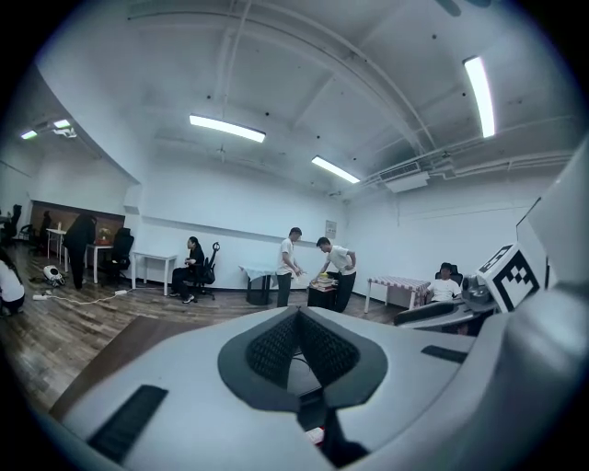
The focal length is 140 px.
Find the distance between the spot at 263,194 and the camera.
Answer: 3.59m.
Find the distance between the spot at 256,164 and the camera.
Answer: 3.27m.
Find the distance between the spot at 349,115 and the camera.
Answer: 1.96m.
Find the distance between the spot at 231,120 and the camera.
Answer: 2.16m.
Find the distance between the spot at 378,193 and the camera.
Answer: 3.89m.
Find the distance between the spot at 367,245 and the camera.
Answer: 4.06m.
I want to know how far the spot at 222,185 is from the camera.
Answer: 3.11m.
